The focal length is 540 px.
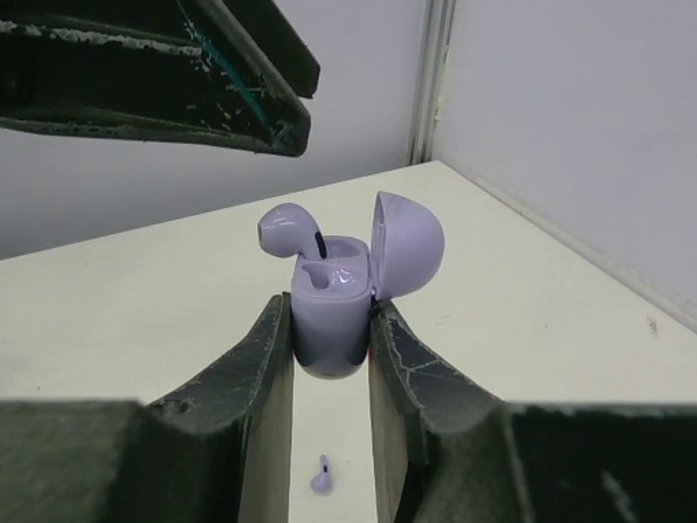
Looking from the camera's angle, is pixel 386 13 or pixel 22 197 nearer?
pixel 22 197

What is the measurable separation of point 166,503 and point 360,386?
48.6cm

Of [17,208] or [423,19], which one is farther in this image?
[423,19]

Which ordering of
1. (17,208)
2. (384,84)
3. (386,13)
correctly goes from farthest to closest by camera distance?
(384,84), (386,13), (17,208)

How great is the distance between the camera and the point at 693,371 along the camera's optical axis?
0.560 meters

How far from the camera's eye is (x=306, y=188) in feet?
2.915

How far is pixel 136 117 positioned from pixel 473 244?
0.633 meters

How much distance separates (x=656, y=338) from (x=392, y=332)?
1.938 ft

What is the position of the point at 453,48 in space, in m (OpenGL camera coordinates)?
(0.166, 0.336, -0.832)

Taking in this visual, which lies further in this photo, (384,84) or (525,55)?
(384,84)

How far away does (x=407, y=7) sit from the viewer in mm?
793

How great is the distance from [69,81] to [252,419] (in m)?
0.103

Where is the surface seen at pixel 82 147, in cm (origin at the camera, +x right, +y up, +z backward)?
(-34.2, 14.7, -67.6)

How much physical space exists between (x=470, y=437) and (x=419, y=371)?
49 millimetres

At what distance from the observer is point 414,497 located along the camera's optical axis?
2.74 inches

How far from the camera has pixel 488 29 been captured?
2.493ft

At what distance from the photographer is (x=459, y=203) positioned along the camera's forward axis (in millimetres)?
812

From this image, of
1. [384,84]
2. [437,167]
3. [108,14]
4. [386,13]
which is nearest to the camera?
[108,14]

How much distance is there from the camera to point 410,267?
5.04 inches

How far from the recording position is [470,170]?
0.874m

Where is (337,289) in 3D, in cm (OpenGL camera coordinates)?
(-0.3, -0.7, -13.0)

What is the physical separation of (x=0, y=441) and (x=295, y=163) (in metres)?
0.838

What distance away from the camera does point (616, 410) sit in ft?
0.115
